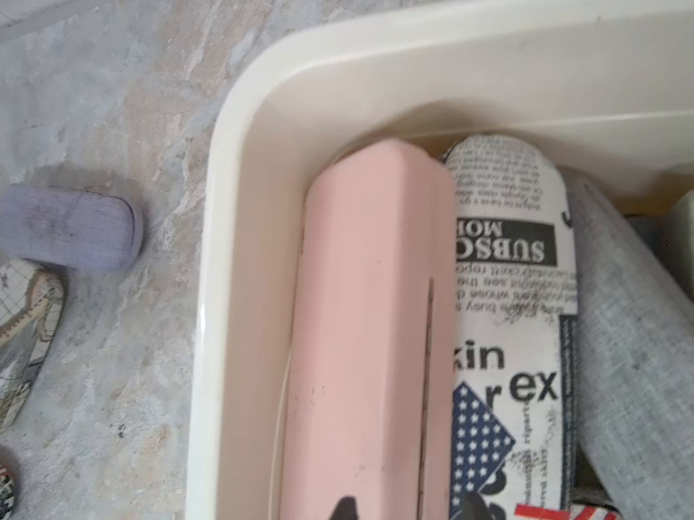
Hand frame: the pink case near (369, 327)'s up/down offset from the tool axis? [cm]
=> Just 1.2 cm up.
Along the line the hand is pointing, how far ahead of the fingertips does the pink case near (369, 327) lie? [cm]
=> Roughly 5.2 cm ahead of the tips.
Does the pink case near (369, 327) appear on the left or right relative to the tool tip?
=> Looks like left.
